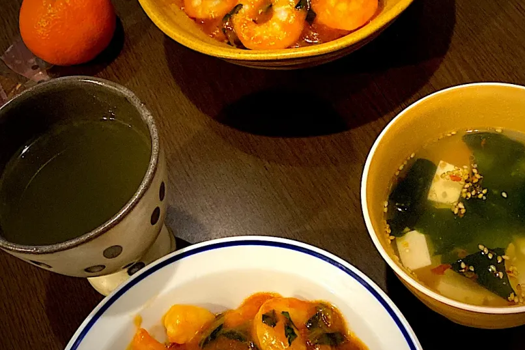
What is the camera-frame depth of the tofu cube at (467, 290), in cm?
38.5
